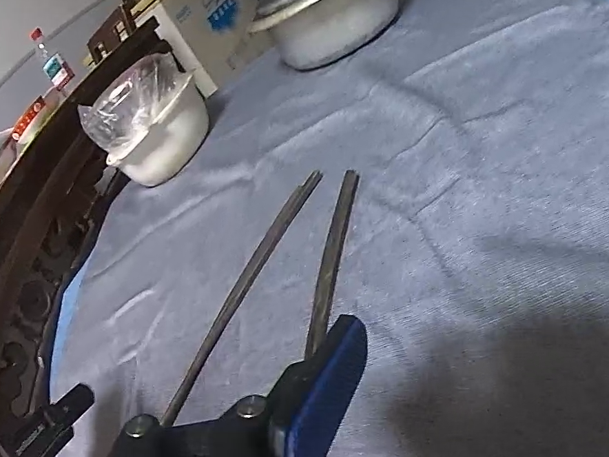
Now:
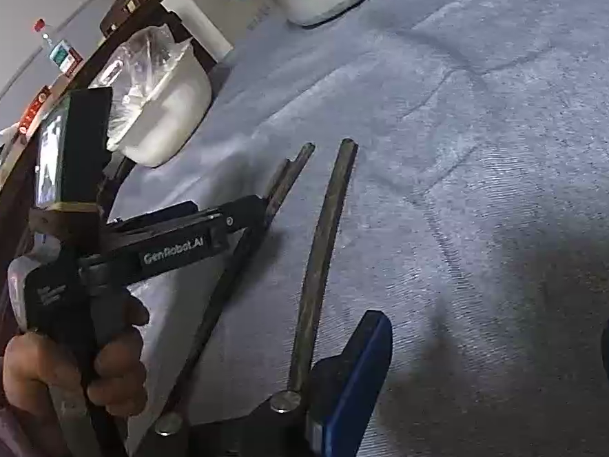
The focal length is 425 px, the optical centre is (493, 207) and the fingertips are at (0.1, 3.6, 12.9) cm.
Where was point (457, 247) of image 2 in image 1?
[445, 251]
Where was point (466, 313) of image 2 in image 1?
[452, 297]
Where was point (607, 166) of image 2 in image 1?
[557, 193]
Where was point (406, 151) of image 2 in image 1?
[401, 181]
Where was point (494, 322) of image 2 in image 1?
[474, 303]
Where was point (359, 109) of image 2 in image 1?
[358, 146]
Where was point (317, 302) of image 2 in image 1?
[329, 295]
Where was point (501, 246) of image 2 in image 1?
[479, 248]
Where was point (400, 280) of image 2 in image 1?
[398, 277]
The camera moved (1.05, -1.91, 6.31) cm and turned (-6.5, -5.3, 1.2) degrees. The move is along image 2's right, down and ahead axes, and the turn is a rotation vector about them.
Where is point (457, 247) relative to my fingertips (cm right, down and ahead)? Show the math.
Same point in image 1: (445, 251)
Lens distortion: small
Without the rotation = (445, 251) rotated by (6.5, 5.3, -1.2) degrees = (485, 203)
Shift in y = 203 - 247 = -44 px
Pixels from centre = 203 - 207 = -4 px
Depth = (focal length * move down - pixels from centre * move ahead) / shift = (425 * (-1.91) - (-4) * 6.31) / (-44) = (-811.75 - (-25.24)) / (-44) = -786.51 / (-44) = 17.9 cm
Right of the camera = (x - centre x) * depth / focal length = (457 - 493) * 17.9 / 425 = -1.5 cm
Down from the camera = (y - centre y) * depth / focal length = (247 - 207) * 17.9 / 425 = 1.7 cm
Offset = (right, down, depth) - fingertips = (-1.5, 1.7, 17.9) - (0.1, 3.6, 12.9) = (-1.6, -1.9, 5.0) cm
Between the fingers? no
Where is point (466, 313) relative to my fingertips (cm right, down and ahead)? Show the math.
Same point in image 1: (452, 297)
Lens distortion: small
Without the rotation = (452, 297) rotated by (6.5, 5.3, -1.2) degrees = (493, 248)
Shift in y = 248 - 313 = -65 px
Pixels from centre = 248 - 207 = 41 px
Depth = (focal length * move down - pixels from centre * move ahead) / shift = (425 * (-1.91) - 41 * 6.31) / (-65) = (-811.75 - 258.71) / (-65) = -1070.46 / (-65) = 16.5 cm
Right of the camera = (x - centre x) * depth / focal length = (466 - 493) * 16.5 / 425 = -1.0 cm
Down from the camera = (y - centre y) * depth / focal length = (313 - 207) * 16.5 / 425 = 4.1 cm
Offset = (right, down, depth) - fingertips = (-1.0, 4.1, 16.5) - (0.1, 3.6, 12.9) = (-1.1, 0.5, 3.6) cm
Between the fingers? no
